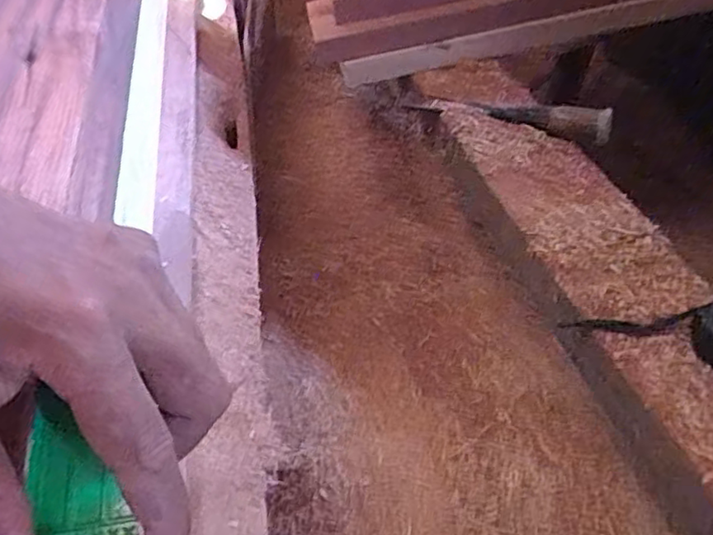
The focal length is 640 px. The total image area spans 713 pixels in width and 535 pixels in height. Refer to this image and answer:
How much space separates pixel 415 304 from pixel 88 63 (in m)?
0.599

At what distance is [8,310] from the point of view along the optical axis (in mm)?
188

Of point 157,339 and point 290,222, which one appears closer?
point 157,339

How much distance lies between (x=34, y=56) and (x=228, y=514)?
13.40 inches

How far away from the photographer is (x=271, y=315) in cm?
85.4

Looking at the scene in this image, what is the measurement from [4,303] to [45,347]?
1.9 centimetres

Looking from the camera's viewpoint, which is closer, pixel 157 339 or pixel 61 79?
pixel 157 339

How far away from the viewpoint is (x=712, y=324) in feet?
1.663

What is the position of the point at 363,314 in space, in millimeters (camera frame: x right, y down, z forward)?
(10, 66, 907)

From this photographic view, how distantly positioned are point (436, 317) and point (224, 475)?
46.1cm

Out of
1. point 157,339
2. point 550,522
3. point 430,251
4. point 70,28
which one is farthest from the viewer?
point 430,251

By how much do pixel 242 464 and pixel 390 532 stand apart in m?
0.193

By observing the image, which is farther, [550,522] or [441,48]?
[441,48]

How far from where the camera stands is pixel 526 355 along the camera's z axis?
0.803 m

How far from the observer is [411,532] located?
614 millimetres

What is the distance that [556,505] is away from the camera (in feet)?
1.982

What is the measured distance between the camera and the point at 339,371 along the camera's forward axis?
0.817 m

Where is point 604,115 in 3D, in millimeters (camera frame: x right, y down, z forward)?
(265, -162, 689)

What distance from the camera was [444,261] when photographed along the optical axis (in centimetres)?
97.0

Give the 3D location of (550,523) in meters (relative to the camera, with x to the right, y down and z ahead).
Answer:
(0.179, 0.237, 0.596)

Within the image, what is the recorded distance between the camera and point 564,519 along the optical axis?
597 mm

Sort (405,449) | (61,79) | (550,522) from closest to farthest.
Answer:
(61,79) < (550,522) < (405,449)

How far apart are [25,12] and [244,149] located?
38.0 cm
